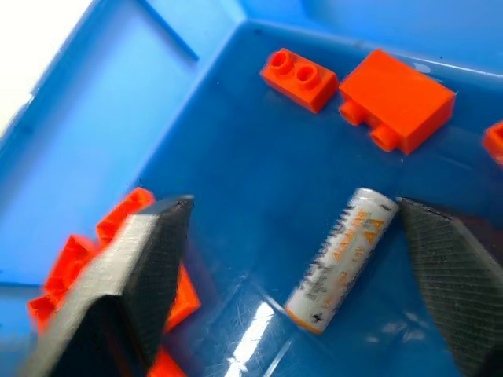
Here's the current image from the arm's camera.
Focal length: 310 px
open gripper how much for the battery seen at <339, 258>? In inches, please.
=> 0.6
